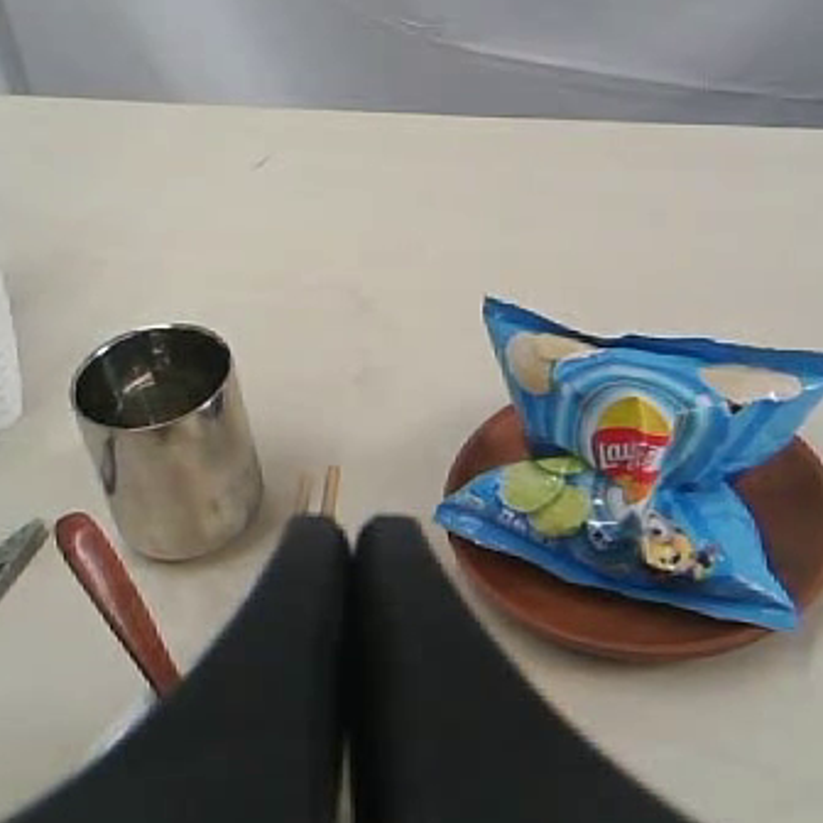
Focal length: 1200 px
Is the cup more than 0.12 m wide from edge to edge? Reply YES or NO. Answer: NO
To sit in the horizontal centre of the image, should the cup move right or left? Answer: Right
